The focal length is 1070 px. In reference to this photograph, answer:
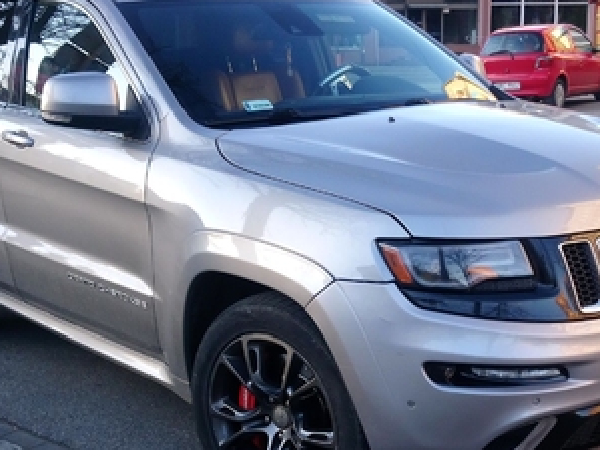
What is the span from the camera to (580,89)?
2248cm

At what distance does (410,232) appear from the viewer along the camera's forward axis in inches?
125

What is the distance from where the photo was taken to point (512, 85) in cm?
2117

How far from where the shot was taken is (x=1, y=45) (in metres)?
5.15

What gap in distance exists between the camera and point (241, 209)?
3578 millimetres

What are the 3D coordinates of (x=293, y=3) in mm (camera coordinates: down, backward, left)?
(-986, -4815, 25)

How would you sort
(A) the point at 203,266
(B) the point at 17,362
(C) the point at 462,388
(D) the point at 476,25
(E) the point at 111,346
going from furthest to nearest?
(D) the point at 476,25 → (B) the point at 17,362 → (E) the point at 111,346 → (A) the point at 203,266 → (C) the point at 462,388

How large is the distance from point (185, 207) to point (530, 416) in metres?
1.42

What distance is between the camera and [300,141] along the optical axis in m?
3.76

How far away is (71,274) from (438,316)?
193 centimetres

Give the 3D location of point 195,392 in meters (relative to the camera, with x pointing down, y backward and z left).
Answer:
(0.61, -3.85, 0.38)

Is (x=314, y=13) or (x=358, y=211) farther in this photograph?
(x=314, y=13)

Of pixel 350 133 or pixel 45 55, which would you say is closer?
pixel 350 133

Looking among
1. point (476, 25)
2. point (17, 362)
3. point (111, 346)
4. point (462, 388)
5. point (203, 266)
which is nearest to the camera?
point (462, 388)

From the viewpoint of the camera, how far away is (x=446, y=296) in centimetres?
314

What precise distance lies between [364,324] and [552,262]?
594mm

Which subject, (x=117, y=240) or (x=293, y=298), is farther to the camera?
(x=117, y=240)

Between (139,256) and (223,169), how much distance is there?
0.57m

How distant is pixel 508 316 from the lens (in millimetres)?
3109

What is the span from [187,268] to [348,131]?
2.47ft

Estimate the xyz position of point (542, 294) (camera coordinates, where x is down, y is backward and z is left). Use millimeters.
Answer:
(206, -3145, -722)

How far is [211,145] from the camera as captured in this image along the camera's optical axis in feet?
12.6

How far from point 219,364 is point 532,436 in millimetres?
1151
